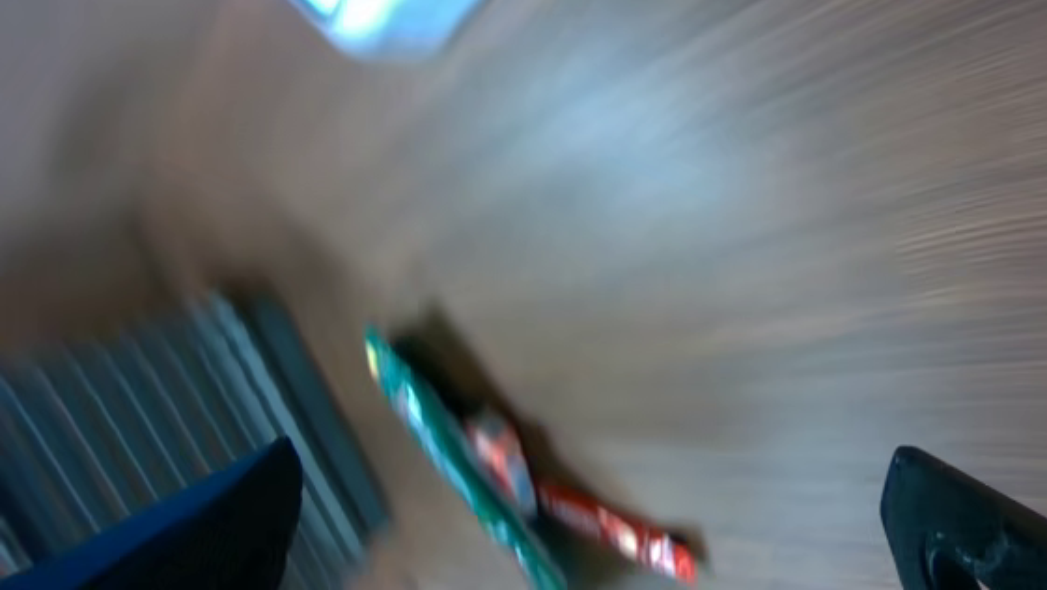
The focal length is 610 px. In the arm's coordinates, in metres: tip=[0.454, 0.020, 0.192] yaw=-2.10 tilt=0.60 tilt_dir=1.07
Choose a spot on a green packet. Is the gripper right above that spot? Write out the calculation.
Green packet: pixel (413, 396)
Where the gripper would land: (877, 162)
Error right in the image ≈ -0.278 m
Error up in the image ≈ -0.223 m
Image right, in the arm's axes = (cos(yaw), sin(yaw)) = (cos(-2.10), sin(-2.10)) = (-0.505, -0.863)
Image up, in the arm's axes = (-sin(yaw), cos(yaw)) = (0.863, -0.505)
Move = error right × image right + error up × image up = -0.278 × (-0.505, -0.863) + (-0.223) × (0.863, -0.505) = (-0.052, 0.353) m
New position = tip + move = (0.454, 0.020) + (-0.052, 0.353) = (0.402, 0.373) m
Distance to move = √((-0.052)² + 0.353²) = 0.357 m
Lined up (within 0.02 m)? 0.357 ≥ 0.02, so no
